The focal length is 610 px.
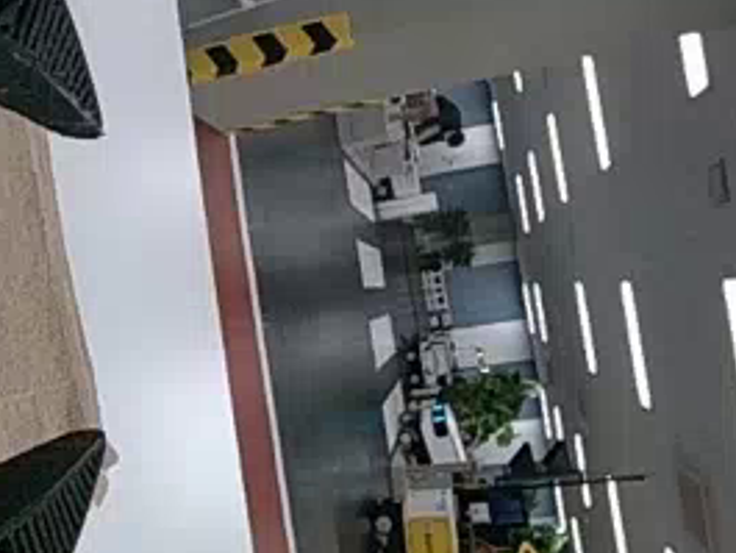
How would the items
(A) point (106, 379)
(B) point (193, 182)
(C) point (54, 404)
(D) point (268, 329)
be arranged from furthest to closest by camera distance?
(D) point (268, 329) → (B) point (193, 182) → (A) point (106, 379) → (C) point (54, 404)

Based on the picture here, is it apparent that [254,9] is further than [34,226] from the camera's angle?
Yes

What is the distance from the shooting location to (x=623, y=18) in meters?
2.400

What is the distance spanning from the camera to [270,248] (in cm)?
363.4

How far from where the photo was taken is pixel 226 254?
2915 mm

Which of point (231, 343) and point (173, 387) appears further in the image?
point (231, 343)

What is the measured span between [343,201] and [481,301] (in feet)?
13.666

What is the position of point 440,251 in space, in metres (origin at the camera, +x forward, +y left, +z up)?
(9.596, -1.119, 0.393)

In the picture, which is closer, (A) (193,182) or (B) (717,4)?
(A) (193,182)

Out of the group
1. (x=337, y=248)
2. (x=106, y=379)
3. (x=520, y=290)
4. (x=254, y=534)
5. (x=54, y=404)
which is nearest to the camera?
(x=54, y=404)

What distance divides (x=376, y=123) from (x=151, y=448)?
6971mm

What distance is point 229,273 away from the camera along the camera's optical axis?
2.908 meters

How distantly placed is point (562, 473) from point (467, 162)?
4.881 metres

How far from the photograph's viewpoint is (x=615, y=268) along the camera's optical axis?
6.456 metres

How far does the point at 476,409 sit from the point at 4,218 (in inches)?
349.93

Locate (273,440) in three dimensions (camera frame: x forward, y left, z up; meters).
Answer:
(3.152, 0.502, -0.864)

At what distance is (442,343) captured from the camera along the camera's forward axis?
970.2 cm

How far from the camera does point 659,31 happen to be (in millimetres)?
2580

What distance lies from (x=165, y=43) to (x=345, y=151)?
6510 mm

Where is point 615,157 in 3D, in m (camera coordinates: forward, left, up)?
(5.838, -2.338, 1.135)

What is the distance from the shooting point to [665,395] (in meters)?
5.517

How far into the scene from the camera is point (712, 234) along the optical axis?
13.140ft

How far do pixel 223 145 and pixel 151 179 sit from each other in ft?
8.826
